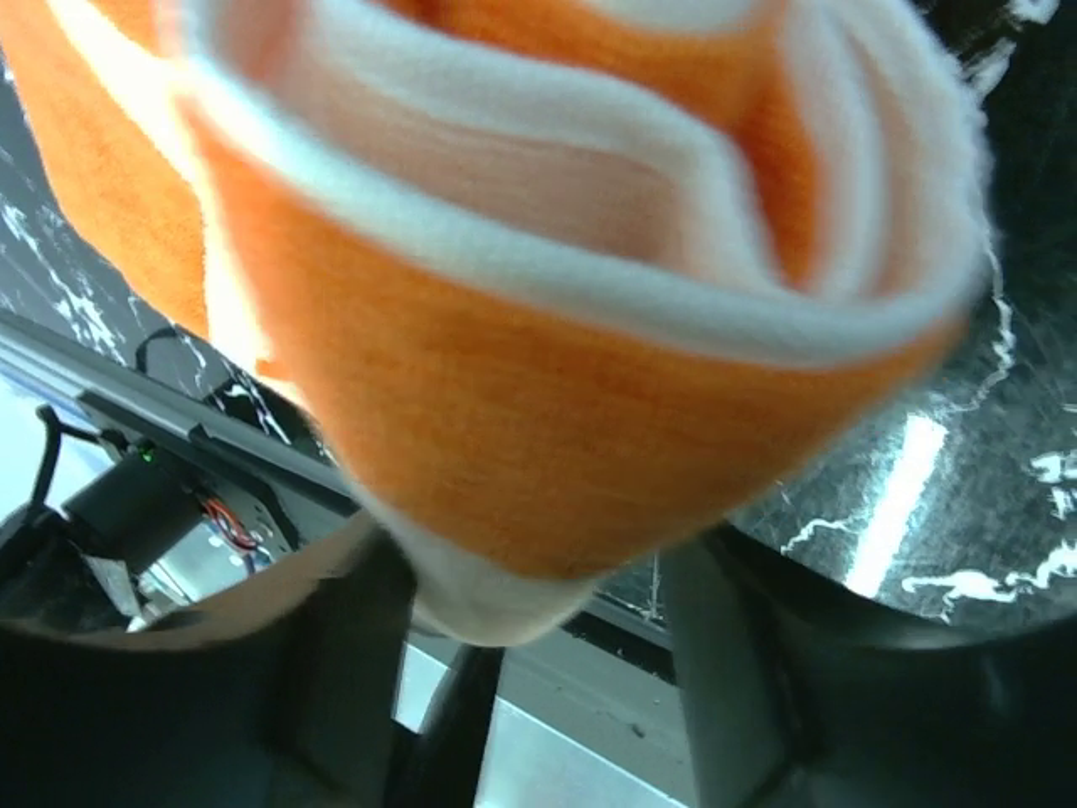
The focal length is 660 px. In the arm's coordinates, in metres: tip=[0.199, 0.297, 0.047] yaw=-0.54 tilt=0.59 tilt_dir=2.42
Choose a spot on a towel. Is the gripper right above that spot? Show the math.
Towel: at (578, 265)
Where the gripper would land: (618, 399)
Offset right in the picture ≈ 0.021 m (as if seen from straight overhead; perspective puts the point's pixel left of the landing spot)
Offset up in the picture ≈ 0.078 m
Picture right, in the arm's axes = (cos(yaw), sin(yaw)) = (cos(-0.54), sin(-0.54)) = (0.858, -0.514)
Picture up, in the arm's axes = (-sin(yaw), cos(yaw)) = (0.514, 0.858)
Move = offset right × picture right + offset up × picture up = 0.021 × (0.858, -0.514) + 0.078 × (0.514, 0.858) = (0.058, 0.056) m
New position = tip + move = (0.199, 0.297) + (0.058, 0.056) = (0.257, 0.353) m
Length of the move = √(0.058² + 0.056²) = 0.081 m
Lined up (within 0.02 m)? 0.081 ≥ 0.02, so no
